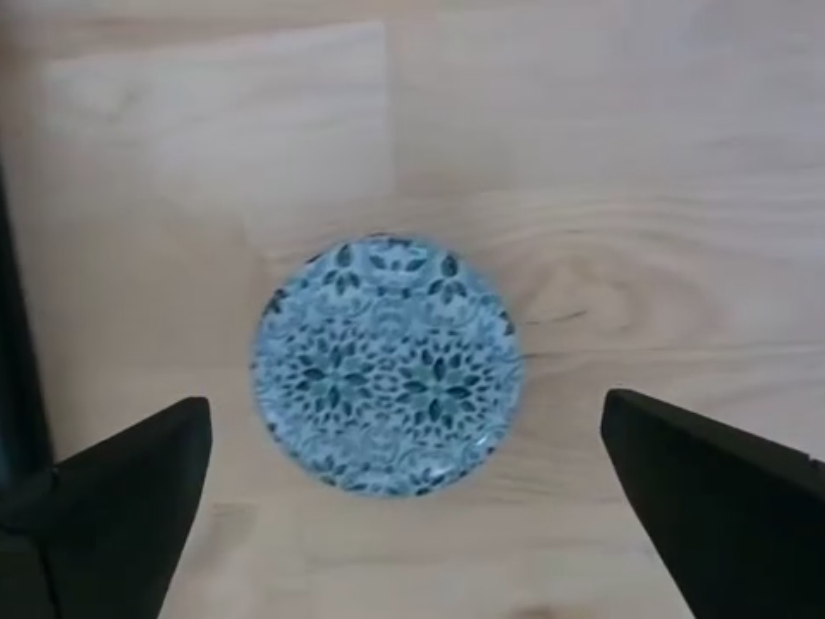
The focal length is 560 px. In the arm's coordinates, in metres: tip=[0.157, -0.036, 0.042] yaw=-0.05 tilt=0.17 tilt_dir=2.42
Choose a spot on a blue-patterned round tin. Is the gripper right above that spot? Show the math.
Blue-patterned round tin: at (384, 365)
Where the gripper would land: (407, 380)
Error right in the picture ≈ -0.005 m
Error up in the picture ≈ 0.003 m
Picture right, in the arm's axes = (cos(yaw), sin(yaw)) = (cos(-0.05), sin(-0.05)) = (0.999, -0.050)
Picture up, in the arm's axes = (-sin(yaw), cos(yaw)) = (0.050, 0.999)
Move = error right · picture right + error up · picture up = -0.005 · (0.999, -0.050) + 0.003 · (0.050, 0.999) = (-0.005, 0.003) m
Goal = tip + move = (0.157, -0.036) + (-0.005, 0.003) = (0.152, -0.033) m
Length of the move = √((-0.005)² + 0.003²) = 0.006 m
Lined up (within 0.02 m)? 0.006 < 0.02, so yes
